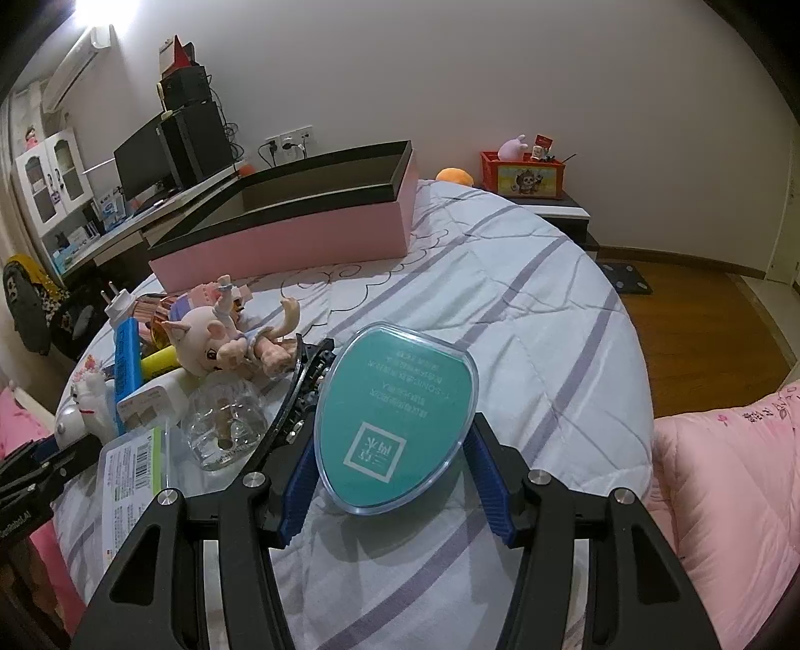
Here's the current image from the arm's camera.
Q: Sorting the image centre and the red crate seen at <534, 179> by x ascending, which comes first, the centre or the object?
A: the centre
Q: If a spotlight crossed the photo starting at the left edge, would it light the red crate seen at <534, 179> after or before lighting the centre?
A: after
